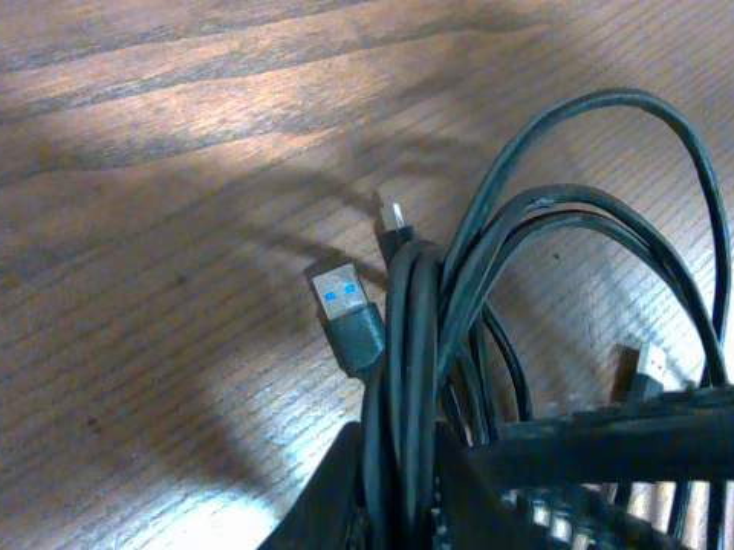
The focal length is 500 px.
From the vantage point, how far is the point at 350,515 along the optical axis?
2.65 inches

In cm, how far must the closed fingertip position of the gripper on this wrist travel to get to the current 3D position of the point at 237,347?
5.6

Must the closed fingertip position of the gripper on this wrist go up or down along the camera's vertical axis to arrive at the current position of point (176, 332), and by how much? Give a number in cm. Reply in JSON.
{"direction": "up", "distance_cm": 1.9}

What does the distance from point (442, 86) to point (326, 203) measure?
6.1 cm

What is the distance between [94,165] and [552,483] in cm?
12.8

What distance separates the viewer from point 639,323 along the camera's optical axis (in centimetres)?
19.1

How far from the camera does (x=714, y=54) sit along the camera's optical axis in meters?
0.23

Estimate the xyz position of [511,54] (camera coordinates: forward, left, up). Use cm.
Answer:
(18.1, -5.4, 8.2)

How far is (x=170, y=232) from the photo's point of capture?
0.13m

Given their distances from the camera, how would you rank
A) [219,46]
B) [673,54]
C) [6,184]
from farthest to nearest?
1. [673,54]
2. [219,46]
3. [6,184]

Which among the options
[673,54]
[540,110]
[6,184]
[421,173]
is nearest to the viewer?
[6,184]

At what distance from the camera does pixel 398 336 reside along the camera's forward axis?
0.09m

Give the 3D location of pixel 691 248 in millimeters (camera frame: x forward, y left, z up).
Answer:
(209, -144, 12)

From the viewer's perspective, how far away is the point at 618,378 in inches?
7.22

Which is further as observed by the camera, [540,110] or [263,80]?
[540,110]

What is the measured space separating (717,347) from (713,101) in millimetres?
122

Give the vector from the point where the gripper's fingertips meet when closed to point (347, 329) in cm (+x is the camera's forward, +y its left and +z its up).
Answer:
(4.6, 1.0, 1.8)

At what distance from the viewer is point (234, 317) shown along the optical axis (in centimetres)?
13.4

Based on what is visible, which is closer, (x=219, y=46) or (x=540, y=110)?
(x=219, y=46)

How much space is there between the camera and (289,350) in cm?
13.8

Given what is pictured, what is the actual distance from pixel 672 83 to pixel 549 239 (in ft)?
0.36

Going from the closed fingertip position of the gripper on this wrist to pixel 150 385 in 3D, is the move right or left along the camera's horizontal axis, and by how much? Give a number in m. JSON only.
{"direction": "left", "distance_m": 0.058}

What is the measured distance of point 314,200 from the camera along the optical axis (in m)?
0.15

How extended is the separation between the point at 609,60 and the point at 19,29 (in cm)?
20.4

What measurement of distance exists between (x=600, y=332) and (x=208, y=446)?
0.14m

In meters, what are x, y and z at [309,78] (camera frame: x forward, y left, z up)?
(0.149, 0.017, 0.059)

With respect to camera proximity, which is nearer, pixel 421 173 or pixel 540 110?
pixel 421 173
